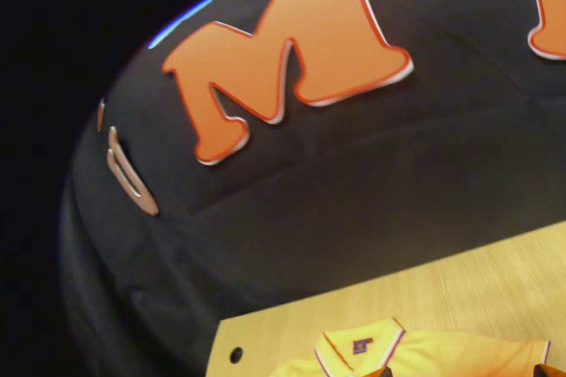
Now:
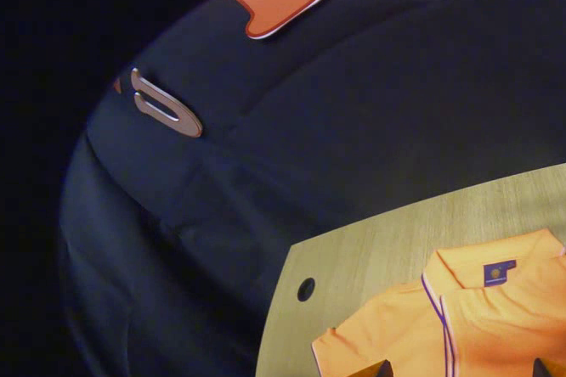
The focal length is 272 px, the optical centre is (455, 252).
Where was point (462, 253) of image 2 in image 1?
[339, 333]
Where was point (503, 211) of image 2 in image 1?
[369, 303]
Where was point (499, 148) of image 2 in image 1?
[365, 257]
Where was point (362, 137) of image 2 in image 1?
[274, 248]
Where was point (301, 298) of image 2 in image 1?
[232, 361]
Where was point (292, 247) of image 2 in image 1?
[222, 322]
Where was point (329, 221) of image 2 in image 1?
[252, 304]
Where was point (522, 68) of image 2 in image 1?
[371, 205]
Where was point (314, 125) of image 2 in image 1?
[242, 235]
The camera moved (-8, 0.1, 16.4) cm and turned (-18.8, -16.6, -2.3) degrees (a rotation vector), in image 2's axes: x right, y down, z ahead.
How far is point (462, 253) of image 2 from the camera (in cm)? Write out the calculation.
Same point in image 1: (339, 333)
Lens distortion: too large to triangulate
Depth ≈ 34.2 cm
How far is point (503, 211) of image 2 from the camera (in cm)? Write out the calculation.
Same point in image 1: (369, 303)
Lens distortion: too large to triangulate
Depth ≈ 36.5 cm
